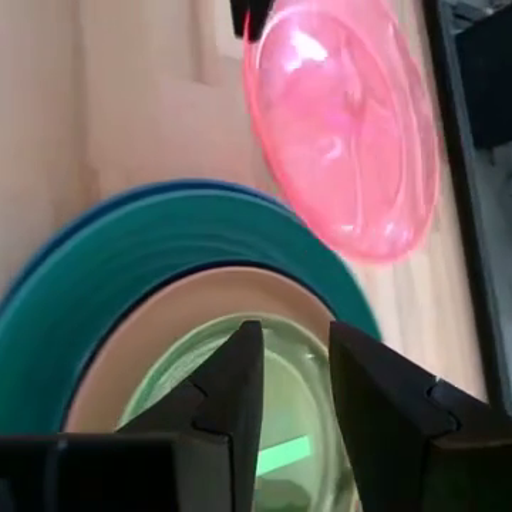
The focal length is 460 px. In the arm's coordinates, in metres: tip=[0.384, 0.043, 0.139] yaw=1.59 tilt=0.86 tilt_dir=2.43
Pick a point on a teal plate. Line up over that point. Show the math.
Teal plate: pixel (93, 305)
Spot straight below the gripper: (126, 350)
Error right in the image ≈ -0.013 m
Error up in the image ≈ 0.019 m
Image right, in the arm's axes = (cos(yaw), sin(yaw)) = (cos(1.59), sin(1.59)) = (-0.019, 1.000)
Image up, in the arm's axes = (-sin(yaw), cos(yaw)) = (-1.000, -0.019)
Move = error right · image right + error up · image up = -0.013 · (-0.019, 1.000) + 0.019 · (-1.000, -0.019) = (-0.019, -0.013) m
Target = tip + move = (0.384, 0.043) + (-0.019, -0.013) = (0.365, 0.030) m
Length of the move = √((-0.019)² + (-0.013)²) = 0.023 m
Lined up already (within 0.02 m)? 0.023 ≥ 0.02, so no
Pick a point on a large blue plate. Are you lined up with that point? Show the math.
Large blue plate: pixel (41, 305)
Spot straight below the gripper: (126, 350)
Error right in the image ≈ -0.034 m
Error up in the image ≈ 0.017 m
Image right, in the arm's axes = (cos(yaw), sin(yaw)) = (cos(1.59), sin(1.59)) = (-0.019, 1.000)
Image up, in the arm's axes = (-sin(yaw), cos(yaw)) = (-1.000, -0.019)
Move = error right · image right + error up · image up = -0.034 · (-0.019, 1.000) + 0.017 · (-1.000, -0.019) = (-0.016, -0.034) m
Target = tip + move = (0.384, 0.043) + (-0.016, -0.034) = (0.368, 0.009) m
Length of the move = √((-0.016)² + (-0.034)²) = 0.038 m
Lined up (within 0.02 m)? 0.038 ≥ 0.02, so no
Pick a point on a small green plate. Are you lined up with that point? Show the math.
Small green plate: pixel (283, 384)
Spot straight below the gripper: (126, 350)
Error right in the image ≈ 0.102 m
Error up in the image ≈ -0.015 m
Image right, in the arm's axes = (cos(yaw), sin(yaw)) = (cos(1.59), sin(1.59)) = (-0.019, 1.000)
Image up, in the arm's axes = (-sin(yaw), cos(yaw)) = (-1.000, -0.019)
Move = error right · image right + error up · image up = 0.102 · (-0.019, 1.000) + (-0.015) · (-1.000, -0.019) = (0.013, 0.102) m
Target = tip + move = (0.384, 0.043) + (0.013, 0.102) = (0.397, 0.145) m
Length of the move = √(0.013² + 0.102²) = 0.103 m
Lined up (within 0.02 m)? 0.103 ≥ 0.02, so no
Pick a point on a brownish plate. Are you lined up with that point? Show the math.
Brownish plate: pixel (192, 320)
Spot straight below the gripper: (126, 350)
Error right in the image ≈ 0.034 m
Error up in the image ≈ 0.015 m
Image right, in the arm's axes = (cos(yaw), sin(yaw)) = (cos(1.59), sin(1.59)) = (-0.019, 1.000)
Image up, in the arm's axes = (-sin(yaw), cos(yaw)) = (-1.000, -0.019)
Move = error right · image right + error up · image up = 0.034 · (-0.019, 1.000) + 0.015 · (-1.000, -0.019) = (-0.016, 0.034) m
Target = tip + move = (0.384, 0.043) + (-0.016, 0.034) = (0.368, 0.077) m
Length of the move = √((-0.016)² + 0.034²) = 0.038 m
Lined up (within 0.02 m)? 0.038 ≥ 0.02, so no
